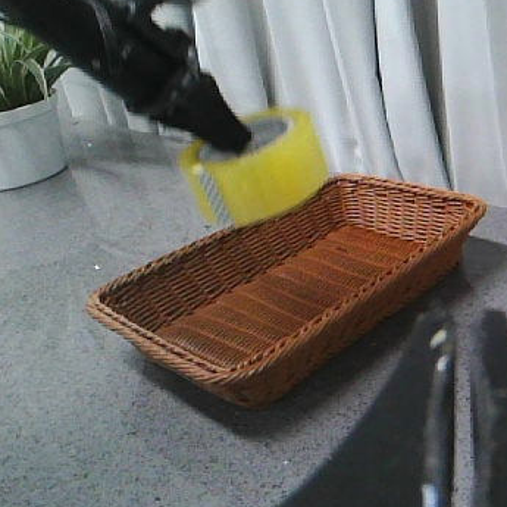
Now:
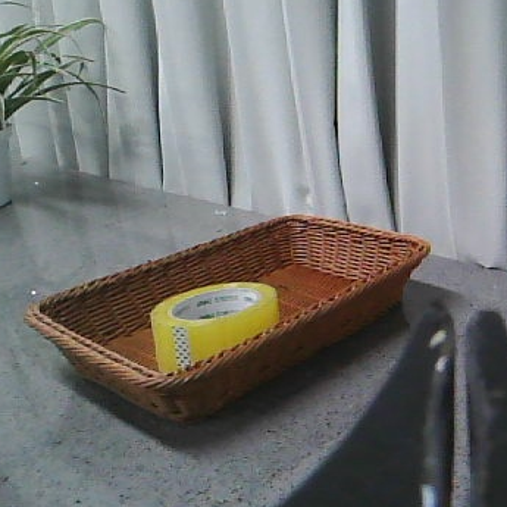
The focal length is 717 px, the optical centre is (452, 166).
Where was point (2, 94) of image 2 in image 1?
[41, 65]
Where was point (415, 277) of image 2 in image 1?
[473, 233]
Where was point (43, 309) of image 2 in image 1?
[103, 297]
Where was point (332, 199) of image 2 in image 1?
[381, 151]
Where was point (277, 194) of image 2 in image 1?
[324, 148]
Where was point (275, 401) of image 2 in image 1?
[341, 380]
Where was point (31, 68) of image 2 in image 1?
hidden
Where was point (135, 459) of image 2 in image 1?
[209, 449]
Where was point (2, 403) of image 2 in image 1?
[76, 392]
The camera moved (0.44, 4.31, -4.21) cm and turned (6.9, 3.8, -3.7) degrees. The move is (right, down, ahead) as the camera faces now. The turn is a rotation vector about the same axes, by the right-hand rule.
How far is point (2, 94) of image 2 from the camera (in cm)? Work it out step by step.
Match in image 1: (41, 65)
Lens distortion: too large to triangulate
Depth by eye ≈ 114.9 cm
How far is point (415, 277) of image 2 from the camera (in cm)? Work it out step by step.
Match in image 1: (473, 233)
Lens distortion: small
Corrected for the turn = (473, 233) rotated by (-6.9, -3.8, 3.7) degrees = (418, 321)
Parallax in y = 321 - 277 = 44 px
Pixels from centre = 321 - 166 = 155 px
Depth = (focal length · move down - pixels from centre · move ahead) / parallax = (717 · 4.31 - 155 · (-4.21)) / 44 = (3090.27 - (-652.55)) / 44 = 3742.82 / 44 = 85.1 cm
